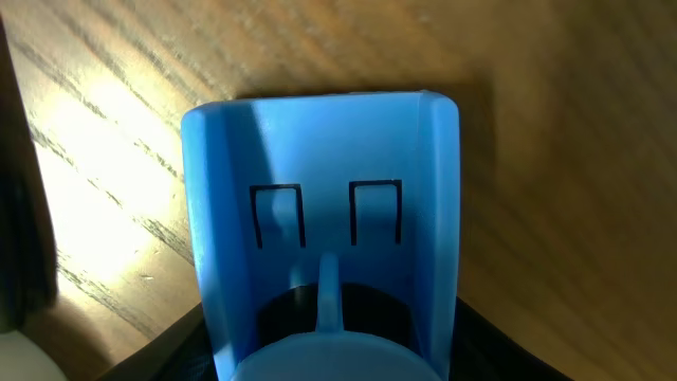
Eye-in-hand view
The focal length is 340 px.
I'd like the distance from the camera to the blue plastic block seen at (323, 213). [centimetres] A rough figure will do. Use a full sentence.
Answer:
The camera is separated from the blue plastic block seen at (323, 213) by 8 centimetres.
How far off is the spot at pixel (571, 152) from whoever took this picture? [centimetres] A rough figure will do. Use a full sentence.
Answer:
From the lens, the spot at pixel (571, 152) is about 9 centimetres away.
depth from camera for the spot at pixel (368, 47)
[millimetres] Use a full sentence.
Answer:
Along the camera's viewing axis, the spot at pixel (368, 47) is 79 millimetres out.
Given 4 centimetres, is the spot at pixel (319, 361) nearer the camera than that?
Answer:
nope
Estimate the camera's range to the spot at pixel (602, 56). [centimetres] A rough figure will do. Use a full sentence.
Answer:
Relative to the camera, the spot at pixel (602, 56) sits at a depth of 8 centimetres.
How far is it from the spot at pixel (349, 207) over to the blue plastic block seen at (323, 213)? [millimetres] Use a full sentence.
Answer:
The distance of the spot at pixel (349, 207) from the blue plastic block seen at (323, 213) is about 6 millimetres.
